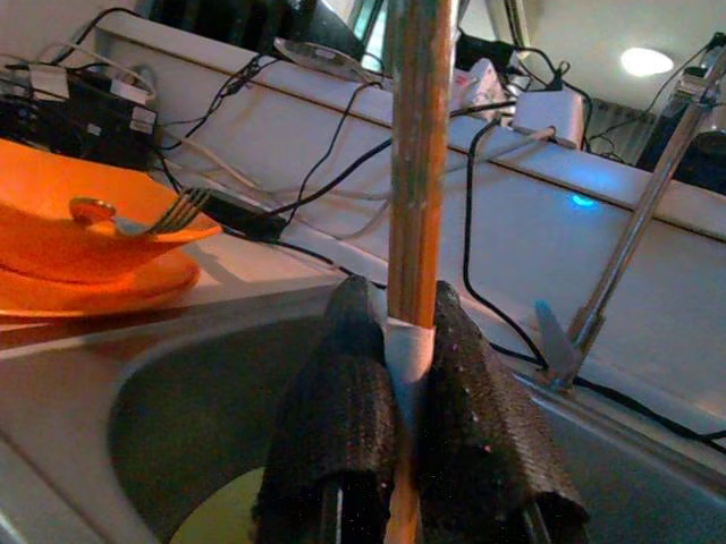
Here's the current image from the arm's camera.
Could you estimate how far the wooden stick near x=419, y=170 is from the camera (inches)? Use a full sentence.
=> Along the camera's viewing axis, the wooden stick near x=419, y=170 is 2.5 inches out.
Could you estimate how far the fork near x=183, y=209 is from the camera (inches)? Use a full sentence.
=> Along the camera's viewing axis, the fork near x=183, y=209 is 10.0 inches out.
Could you estimate how far the spoon near x=92, y=211 is from the camera (inches)? Use a full sentence.
=> Along the camera's viewing axis, the spoon near x=92, y=211 is 8.8 inches out.
Could you estimate how far point x=470, y=247 is from the camera (inches)? Use a full sentence.
=> Along the camera's viewing axis, point x=470, y=247 is 20.8 inches out.
Could you estimate how far point x=482, y=177 is from the camera (inches)? Use a full sentence.
=> Along the camera's viewing axis, point x=482, y=177 is 20.4 inches out.
Could you estimate how far point x=259, y=156 is from the camera (inches)? Use a full sentence.
=> Along the camera's viewing axis, point x=259, y=156 is 25.6 inches out.
